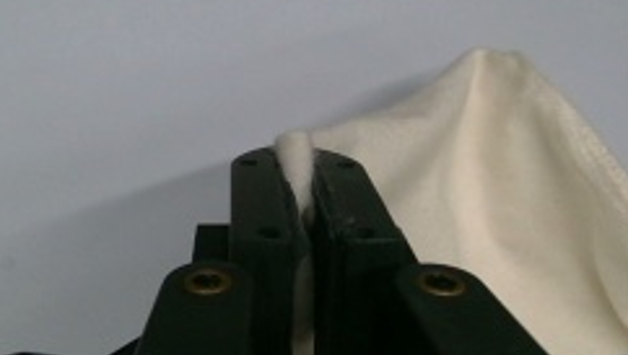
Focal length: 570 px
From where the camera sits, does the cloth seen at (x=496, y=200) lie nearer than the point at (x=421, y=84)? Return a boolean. true
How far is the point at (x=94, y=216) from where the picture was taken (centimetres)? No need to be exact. Roughly 15 cm.
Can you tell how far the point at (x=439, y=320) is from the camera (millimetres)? 69 mm, roughly.
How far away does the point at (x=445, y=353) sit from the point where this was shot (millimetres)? Close to 63 mm.
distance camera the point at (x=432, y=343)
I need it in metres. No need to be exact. Close to 0.06 m.
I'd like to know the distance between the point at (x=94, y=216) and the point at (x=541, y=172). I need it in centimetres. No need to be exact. Around 13 cm.
